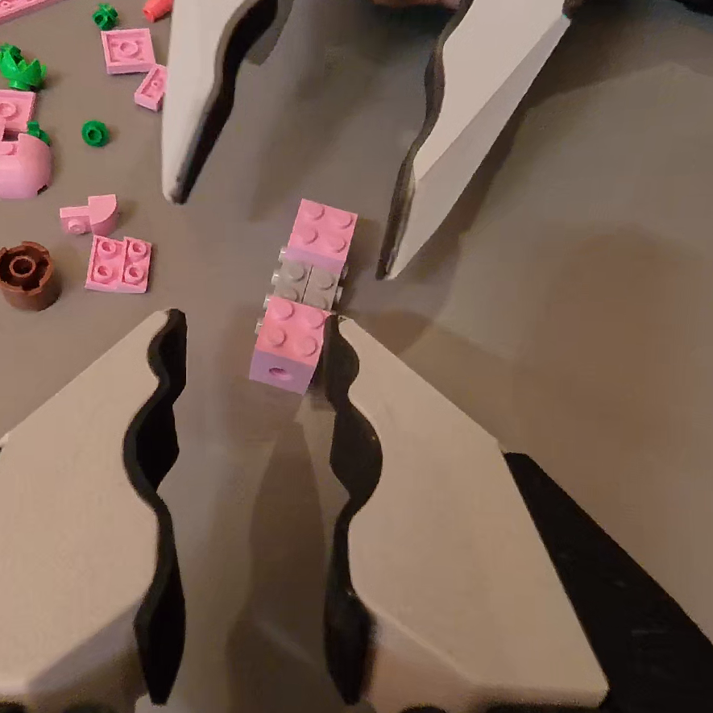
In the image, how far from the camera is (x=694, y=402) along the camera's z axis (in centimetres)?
20.4

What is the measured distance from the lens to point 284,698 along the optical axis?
14.4cm

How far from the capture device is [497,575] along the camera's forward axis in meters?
0.08

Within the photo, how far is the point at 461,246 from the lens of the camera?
21.0 cm

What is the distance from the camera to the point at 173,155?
0.486 ft

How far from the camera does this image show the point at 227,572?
152mm

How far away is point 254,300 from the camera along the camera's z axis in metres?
0.19

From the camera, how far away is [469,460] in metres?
0.10

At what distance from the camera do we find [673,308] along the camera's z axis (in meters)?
0.22
